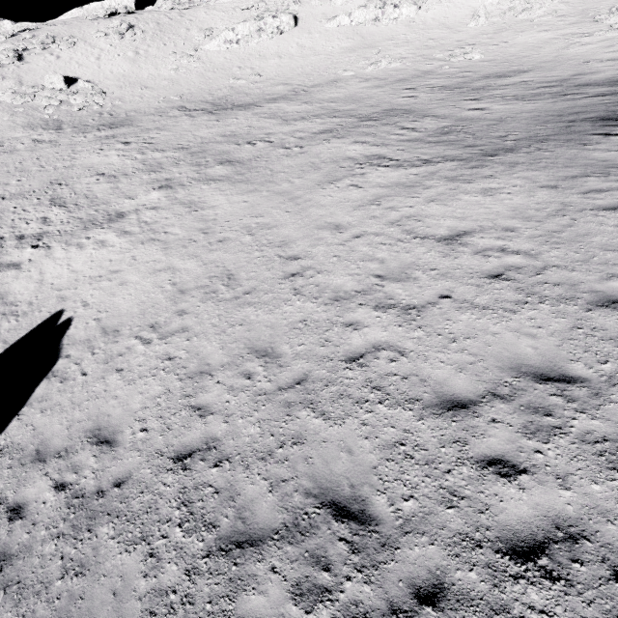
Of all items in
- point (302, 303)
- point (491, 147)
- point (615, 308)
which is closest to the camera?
point (615, 308)

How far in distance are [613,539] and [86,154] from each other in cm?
3153

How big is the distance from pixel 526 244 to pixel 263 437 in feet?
27.4

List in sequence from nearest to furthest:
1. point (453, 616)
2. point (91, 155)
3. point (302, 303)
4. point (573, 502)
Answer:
1. point (453, 616)
2. point (573, 502)
3. point (302, 303)
4. point (91, 155)

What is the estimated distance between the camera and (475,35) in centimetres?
3344

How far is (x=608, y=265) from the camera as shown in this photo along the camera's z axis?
7.07 m

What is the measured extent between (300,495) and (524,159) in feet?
45.9

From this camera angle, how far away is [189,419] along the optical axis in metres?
7.14

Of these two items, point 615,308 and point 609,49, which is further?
point 609,49

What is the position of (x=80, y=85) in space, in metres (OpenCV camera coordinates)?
(-25.64, -25.09, 34.69)

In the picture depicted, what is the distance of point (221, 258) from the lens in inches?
477

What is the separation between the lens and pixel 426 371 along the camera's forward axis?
6.35 m

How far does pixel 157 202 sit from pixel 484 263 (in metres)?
15.9

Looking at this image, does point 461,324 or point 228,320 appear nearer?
point 461,324

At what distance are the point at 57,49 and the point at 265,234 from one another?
4849 cm

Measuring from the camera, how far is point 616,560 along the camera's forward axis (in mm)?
3656

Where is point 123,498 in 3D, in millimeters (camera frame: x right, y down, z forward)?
(-3673, 3749, 6105)

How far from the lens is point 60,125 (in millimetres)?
29734

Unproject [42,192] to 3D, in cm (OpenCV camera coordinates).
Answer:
(-1653, -720, 1912)

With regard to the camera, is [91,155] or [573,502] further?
[91,155]

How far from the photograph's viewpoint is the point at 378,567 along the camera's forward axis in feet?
13.9

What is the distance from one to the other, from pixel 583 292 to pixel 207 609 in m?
9.04

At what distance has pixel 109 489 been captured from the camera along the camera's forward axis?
6352mm
